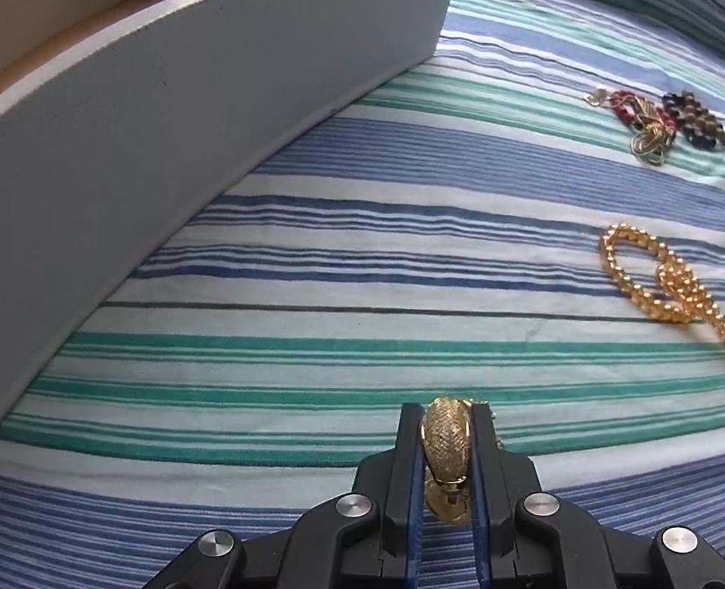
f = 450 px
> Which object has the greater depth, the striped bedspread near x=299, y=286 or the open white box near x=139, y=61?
The striped bedspread
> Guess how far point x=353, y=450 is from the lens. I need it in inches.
5.8 inches
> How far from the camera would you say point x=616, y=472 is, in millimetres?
146 millimetres
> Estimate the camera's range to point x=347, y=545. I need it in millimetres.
73 millimetres
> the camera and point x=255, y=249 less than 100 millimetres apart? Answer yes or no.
No
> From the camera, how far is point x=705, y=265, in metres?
0.215 metres
